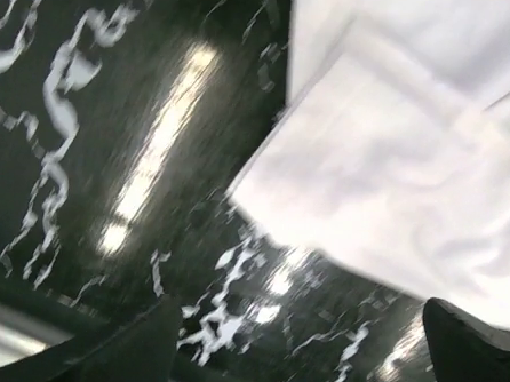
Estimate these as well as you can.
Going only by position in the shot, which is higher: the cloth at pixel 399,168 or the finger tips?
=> The cloth at pixel 399,168.
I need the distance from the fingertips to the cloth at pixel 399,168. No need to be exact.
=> 16 cm.
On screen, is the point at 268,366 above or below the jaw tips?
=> Below.
